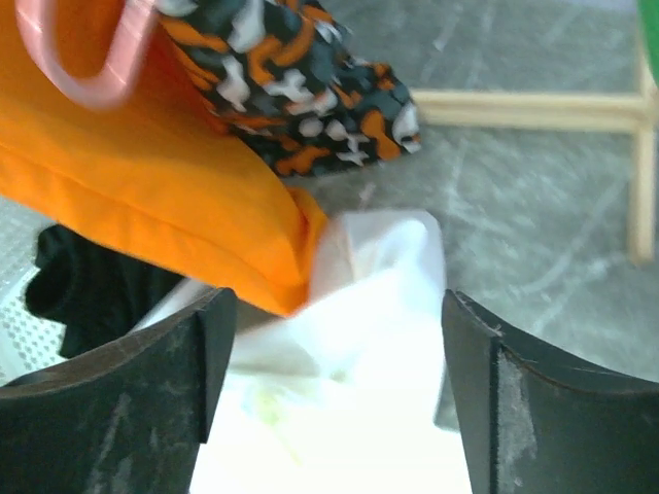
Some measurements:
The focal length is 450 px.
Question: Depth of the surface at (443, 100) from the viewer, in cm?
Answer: ~42.7 centimeters

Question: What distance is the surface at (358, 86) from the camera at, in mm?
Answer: ~422 millimeters

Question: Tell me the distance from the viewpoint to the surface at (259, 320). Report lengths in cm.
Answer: ~44.1 centimeters

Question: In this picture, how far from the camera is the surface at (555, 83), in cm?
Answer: ~44.8 centimeters

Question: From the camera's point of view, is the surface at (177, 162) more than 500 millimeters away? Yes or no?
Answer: No

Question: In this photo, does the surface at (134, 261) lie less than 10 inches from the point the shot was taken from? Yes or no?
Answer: No

